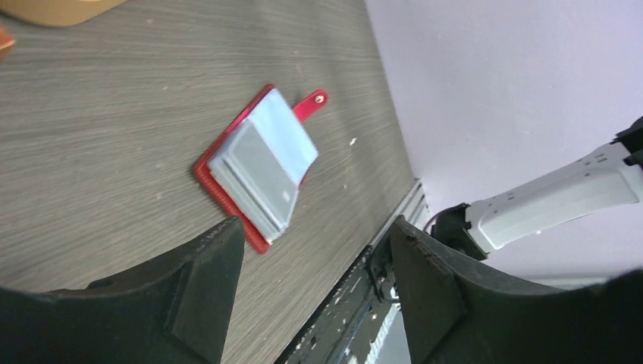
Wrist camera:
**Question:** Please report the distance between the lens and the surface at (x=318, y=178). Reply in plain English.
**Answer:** From the lens, the surface at (x=318, y=178) is about 42 centimeters away.

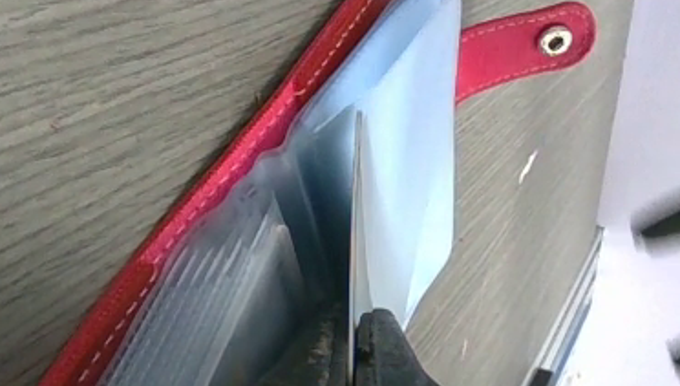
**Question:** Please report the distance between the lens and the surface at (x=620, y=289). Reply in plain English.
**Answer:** From the lens, the surface at (x=620, y=289) is about 69 centimeters away.

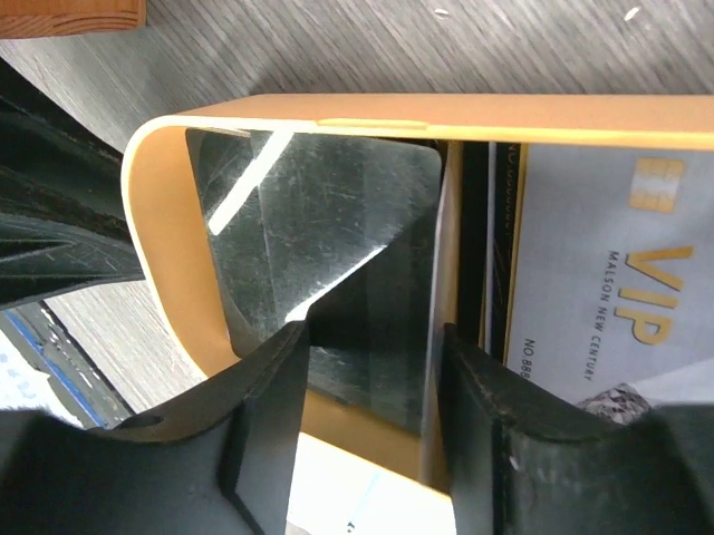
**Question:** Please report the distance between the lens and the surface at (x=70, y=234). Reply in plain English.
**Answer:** From the lens, the surface at (x=70, y=234) is about 15 centimeters away.

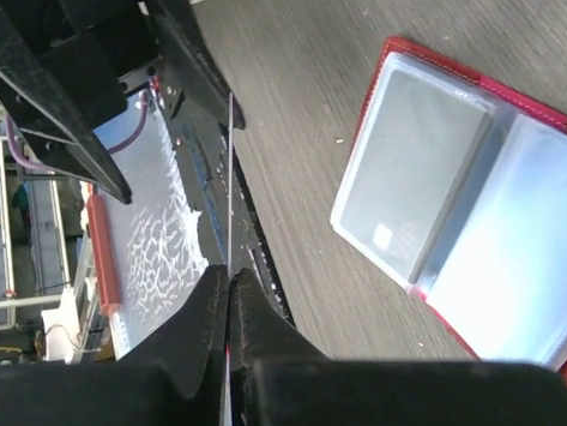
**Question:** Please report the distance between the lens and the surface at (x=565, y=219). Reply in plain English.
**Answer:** From the lens, the surface at (x=565, y=219) is about 19 centimeters away.

